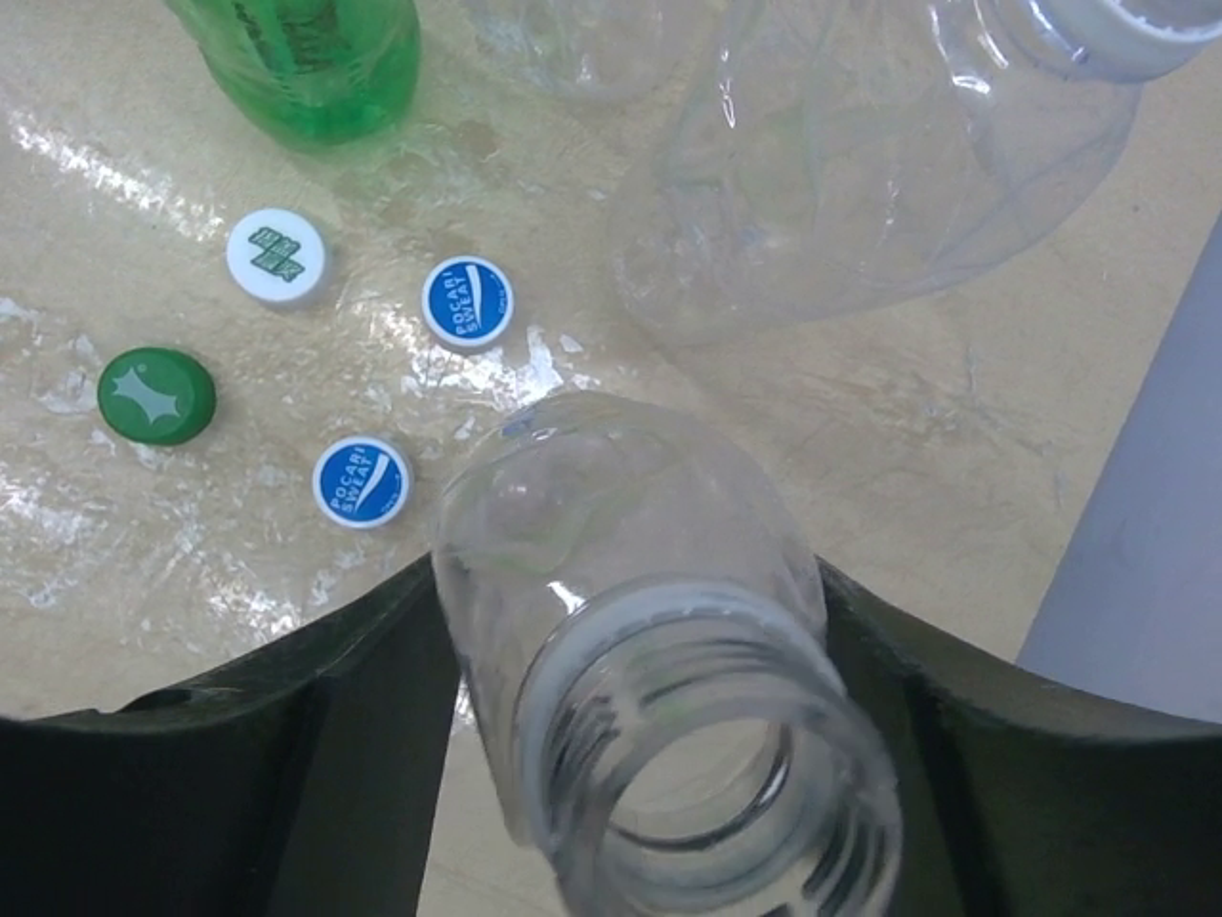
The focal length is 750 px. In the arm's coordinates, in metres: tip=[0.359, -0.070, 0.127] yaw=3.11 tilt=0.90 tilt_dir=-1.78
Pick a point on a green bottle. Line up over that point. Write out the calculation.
Green bottle: pixel (319, 71)
Spot straight below the gripper: (619, 560)
Error right in the image ~ -0.065 m
Error up in the image ~ 0.115 m
Image right, in the arm's axes = (cos(yaw), sin(yaw)) = (cos(3.11), sin(3.11)) = (-1.000, 0.032)
Image up, in the arm's axes = (-sin(yaw), cos(yaw)) = (-0.032, -1.000)
Move = error right * image right + error up * image up = -0.065 * (-1.000, 0.032) + 0.115 * (-0.032, -1.000) = (0.061, -0.117) m
Target = tip + move = (0.359, -0.070) + (0.061, -0.117) = (0.420, -0.187) m
Distance to move = sqrt(0.061**2 + (-0.117)**2) = 0.132 m
Lined up already (within 0.02 m)? 0.132 >= 0.02, so no
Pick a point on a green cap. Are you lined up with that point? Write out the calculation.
Green cap: pixel (155, 392)
Spot straight below the gripper: (619, 560)
Error right in the image ~ -0.119 m
Error up in the image ~ 0.041 m
Image right, in the arm's axes = (cos(yaw), sin(yaw)) = (cos(3.11), sin(3.11)) = (-1.000, 0.032)
Image up, in the arm's axes = (-sin(yaw), cos(yaw)) = (-0.032, -1.000)
Move = error right * image right + error up * image up = -0.119 * (-1.000, 0.032) + 0.041 * (-0.032, -1.000) = (0.118, -0.045) m
Target = tip + move = (0.359, -0.070) + (0.118, -0.045) = (0.477, -0.115) m
Distance to move = sqrt(0.118**2 + (-0.045)**2) = 0.126 m
Lined up (within 0.02 m)? 0.126 >= 0.02, so no
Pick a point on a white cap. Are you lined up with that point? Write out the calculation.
White cap: pixel (277, 249)
Spot straight below the gripper: (619, 560)
Error right in the image ~ -0.086 m
Error up in the image ~ 0.085 m
Image right, in the arm's axes = (cos(yaw), sin(yaw)) = (cos(3.11), sin(3.11)) = (-1.000, 0.032)
Image up, in the arm's axes = (-sin(yaw), cos(yaw)) = (-0.032, -1.000)
Move = error right * image right + error up * image up = -0.086 * (-1.000, 0.032) + 0.085 * (-0.032, -1.000) = (0.083, -0.088) m
Target = tip + move = (0.359, -0.070) + (0.083, -0.088) = (0.442, -0.158) m
Distance to move = sqrt(0.083**2 + (-0.088)**2) = 0.121 m
Lined up (within 0.02 m)? 0.121 >= 0.02, so no
